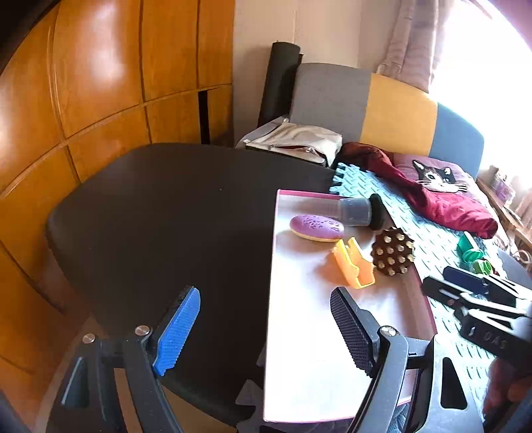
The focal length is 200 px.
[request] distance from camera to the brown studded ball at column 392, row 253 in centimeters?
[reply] Roughly 21.9 cm.
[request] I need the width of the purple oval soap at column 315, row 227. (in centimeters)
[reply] Roughly 3.4 cm.
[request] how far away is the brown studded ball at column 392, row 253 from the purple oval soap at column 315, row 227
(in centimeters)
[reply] Roughly 10.8 cm.
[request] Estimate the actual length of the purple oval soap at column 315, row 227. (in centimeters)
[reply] Roughly 7.4 cm.
